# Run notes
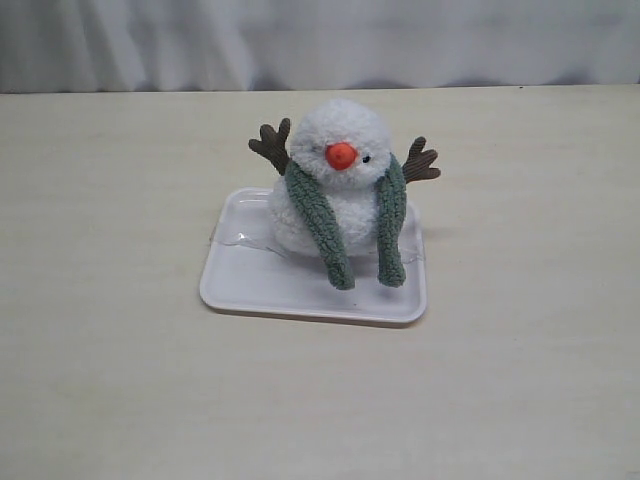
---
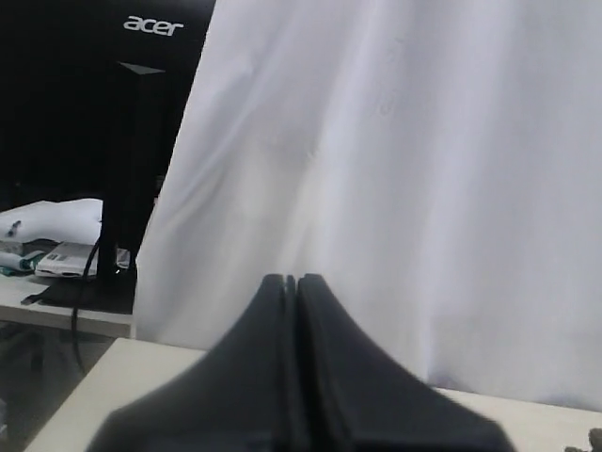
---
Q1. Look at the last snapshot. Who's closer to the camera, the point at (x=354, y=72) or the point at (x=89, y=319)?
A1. The closer one is the point at (x=354, y=72).

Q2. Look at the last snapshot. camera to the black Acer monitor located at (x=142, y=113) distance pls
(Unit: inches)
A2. The depth is 29.9in.

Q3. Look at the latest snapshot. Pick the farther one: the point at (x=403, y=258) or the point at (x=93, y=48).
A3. The point at (x=93, y=48) is deeper.

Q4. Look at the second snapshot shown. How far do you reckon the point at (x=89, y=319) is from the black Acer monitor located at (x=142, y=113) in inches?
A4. Looks like 13.4in.

